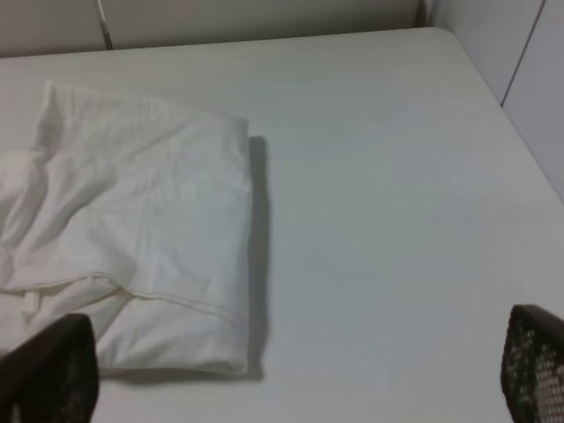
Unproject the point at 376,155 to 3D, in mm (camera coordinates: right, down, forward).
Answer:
(95, -59, 524)

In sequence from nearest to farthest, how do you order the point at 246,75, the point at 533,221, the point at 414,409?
the point at 414,409 → the point at 533,221 → the point at 246,75

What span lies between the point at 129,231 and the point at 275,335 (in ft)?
0.462

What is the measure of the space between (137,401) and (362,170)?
0.938 ft

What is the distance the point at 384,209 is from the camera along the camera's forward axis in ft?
1.557

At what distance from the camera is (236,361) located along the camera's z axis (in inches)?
13.98

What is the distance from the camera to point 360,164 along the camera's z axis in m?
0.516

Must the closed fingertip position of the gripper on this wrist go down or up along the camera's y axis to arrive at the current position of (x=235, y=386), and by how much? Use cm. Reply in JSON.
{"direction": "down", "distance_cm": 8.6}

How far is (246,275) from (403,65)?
361mm

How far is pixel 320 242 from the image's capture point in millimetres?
449

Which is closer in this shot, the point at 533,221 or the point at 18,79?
the point at 533,221

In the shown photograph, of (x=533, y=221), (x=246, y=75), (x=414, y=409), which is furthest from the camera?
(x=246, y=75)

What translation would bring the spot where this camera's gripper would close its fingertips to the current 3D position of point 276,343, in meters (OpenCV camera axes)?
(-0.008, 0.062, 0.266)

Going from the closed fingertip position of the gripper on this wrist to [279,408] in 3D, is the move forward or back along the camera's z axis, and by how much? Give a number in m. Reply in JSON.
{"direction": "forward", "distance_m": 0.234}

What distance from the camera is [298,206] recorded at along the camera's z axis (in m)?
0.479

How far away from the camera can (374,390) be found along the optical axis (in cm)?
36.1

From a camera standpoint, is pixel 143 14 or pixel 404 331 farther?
pixel 143 14

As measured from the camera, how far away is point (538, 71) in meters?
0.502

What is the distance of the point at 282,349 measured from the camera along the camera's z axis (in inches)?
15.02

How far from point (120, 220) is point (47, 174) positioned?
8.7 centimetres

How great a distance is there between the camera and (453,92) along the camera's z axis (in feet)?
1.940

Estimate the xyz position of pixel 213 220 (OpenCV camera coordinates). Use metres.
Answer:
(-0.054, 0.005, 0.429)

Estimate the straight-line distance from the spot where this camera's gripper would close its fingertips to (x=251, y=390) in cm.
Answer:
25.9

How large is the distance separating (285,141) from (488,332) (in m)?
0.265

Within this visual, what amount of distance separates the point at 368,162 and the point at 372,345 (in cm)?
19.9

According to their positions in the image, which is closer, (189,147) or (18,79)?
(189,147)

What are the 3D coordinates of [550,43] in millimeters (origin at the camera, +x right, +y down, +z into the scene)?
(242, -153, 480)
